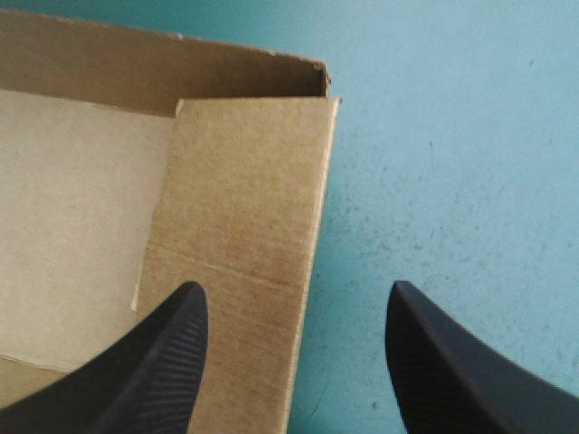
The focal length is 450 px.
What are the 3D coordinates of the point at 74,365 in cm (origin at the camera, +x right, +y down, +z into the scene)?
(-13.6, 10.8, 28.6)

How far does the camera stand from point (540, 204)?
0.29 m

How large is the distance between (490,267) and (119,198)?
24.5 cm

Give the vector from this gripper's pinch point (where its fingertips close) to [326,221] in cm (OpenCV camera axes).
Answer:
(2.3, -1.5, 17.3)

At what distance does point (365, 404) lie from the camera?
0.921ft

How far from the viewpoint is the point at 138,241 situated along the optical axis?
294mm

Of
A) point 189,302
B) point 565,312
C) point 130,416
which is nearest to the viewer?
point 130,416

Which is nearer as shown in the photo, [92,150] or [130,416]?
[130,416]

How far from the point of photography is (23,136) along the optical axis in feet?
1.00

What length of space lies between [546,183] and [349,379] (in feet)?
0.59

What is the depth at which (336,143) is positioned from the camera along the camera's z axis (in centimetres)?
30.2

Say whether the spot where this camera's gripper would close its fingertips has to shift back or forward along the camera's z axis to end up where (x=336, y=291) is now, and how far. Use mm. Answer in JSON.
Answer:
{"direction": "forward", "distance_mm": 168}

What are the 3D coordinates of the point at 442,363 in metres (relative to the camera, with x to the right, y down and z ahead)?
(0.028, 0.030, 0.082)

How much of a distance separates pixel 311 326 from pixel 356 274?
1.75 inches

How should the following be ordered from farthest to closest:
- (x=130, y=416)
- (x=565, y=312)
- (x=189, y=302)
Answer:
(x=565, y=312)
(x=189, y=302)
(x=130, y=416)

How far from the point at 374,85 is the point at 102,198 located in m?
0.20

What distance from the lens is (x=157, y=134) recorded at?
0.991 ft

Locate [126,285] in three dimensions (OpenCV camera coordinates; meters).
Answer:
(-0.105, 0.058, 0.291)

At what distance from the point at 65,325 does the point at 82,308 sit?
0.049ft

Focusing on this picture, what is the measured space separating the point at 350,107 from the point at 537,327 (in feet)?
0.60

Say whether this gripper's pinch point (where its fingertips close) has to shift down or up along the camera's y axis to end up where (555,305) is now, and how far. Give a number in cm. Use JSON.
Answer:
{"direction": "down", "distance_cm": 3.6}

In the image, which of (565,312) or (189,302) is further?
(565,312)

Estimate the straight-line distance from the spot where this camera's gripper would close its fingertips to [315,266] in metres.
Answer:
0.17

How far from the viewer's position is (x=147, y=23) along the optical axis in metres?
0.32

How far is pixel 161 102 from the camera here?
0.920 feet

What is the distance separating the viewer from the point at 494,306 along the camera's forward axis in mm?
285

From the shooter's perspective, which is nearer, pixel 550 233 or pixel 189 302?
pixel 189 302
